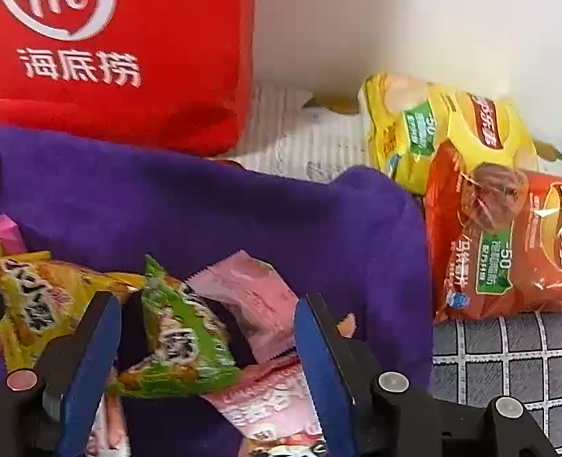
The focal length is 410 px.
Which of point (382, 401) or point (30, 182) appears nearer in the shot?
point (382, 401)

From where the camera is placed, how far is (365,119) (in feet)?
1.127

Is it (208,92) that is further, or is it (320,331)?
(208,92)

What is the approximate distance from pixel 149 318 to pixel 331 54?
0.288 m

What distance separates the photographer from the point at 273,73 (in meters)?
0.375

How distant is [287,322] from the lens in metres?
0.229

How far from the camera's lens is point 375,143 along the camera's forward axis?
31.7 cm

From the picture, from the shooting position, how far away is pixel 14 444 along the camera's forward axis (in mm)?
52

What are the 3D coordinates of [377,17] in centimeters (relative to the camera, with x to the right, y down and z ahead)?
(9.1, -18.0, 31.9)

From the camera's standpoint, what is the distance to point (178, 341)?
170mm

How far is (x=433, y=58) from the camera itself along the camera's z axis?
0.351m

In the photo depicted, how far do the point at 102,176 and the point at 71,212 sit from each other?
0.036 m

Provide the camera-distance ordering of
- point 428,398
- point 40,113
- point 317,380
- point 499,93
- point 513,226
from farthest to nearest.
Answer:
point 499,93, point 40,113, point 513,226, point 317,380, point 428,398

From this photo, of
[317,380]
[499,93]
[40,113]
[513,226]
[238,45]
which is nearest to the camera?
[317,380]

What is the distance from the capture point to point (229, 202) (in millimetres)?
277

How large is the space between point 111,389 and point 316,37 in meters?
0.321

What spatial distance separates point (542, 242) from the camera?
254 millimetres

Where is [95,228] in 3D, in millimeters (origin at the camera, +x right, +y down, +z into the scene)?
(-130, 1, 268)

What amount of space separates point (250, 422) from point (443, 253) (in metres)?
0.160

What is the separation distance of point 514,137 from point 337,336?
12.20 inches

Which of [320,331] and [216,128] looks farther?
[216,128]

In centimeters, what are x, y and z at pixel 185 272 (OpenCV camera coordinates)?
(-6.2, 2.9, 26.2)

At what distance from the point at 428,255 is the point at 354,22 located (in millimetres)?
209
